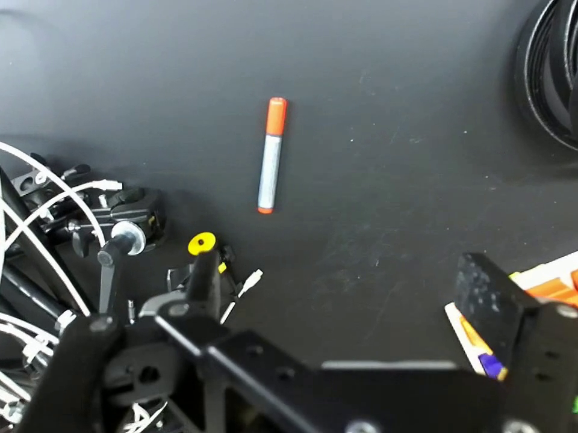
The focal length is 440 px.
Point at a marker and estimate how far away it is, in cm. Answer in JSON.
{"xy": [277, 104], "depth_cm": 47.2}
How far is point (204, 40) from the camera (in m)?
0.457
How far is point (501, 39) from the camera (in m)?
0.444
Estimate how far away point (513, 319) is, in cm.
12.7
